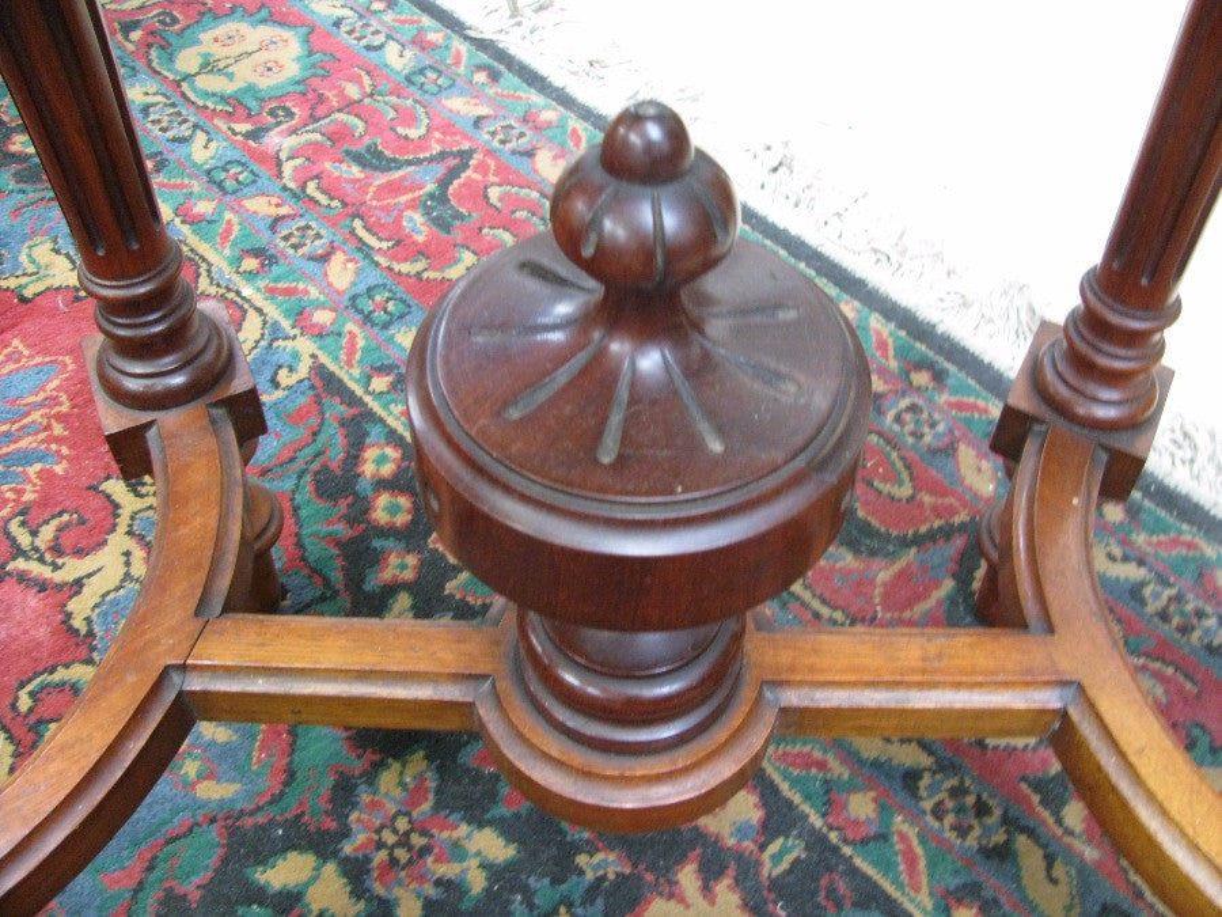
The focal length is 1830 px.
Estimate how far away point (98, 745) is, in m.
0.680
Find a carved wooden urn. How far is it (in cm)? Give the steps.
Position in the image: (636, 472)
Edge pixels: (619, 825), (646, 102)
Apparent span = √((646 - 619)² + (825 - 102)²) = 724 px
Real span ≈ 22.5 cm
Distance from the camera = focal length · real span / apparent span = 1830 · 22.5 / 724 = 56.9 cm
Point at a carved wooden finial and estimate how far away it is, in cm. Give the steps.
Position in the image: (645, 204)
Edge pixels: (551, 223), (732, 188)
Apparent span = √((732 - 551)² + (223 - 188)²) = 184 px
Real span ≈ 5.4 cm
Distance from the camera = focal length · real span / apparent span = 1830 · 5.4 / 184 = 53.7 cm
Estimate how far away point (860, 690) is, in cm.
71.9
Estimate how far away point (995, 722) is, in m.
0.720
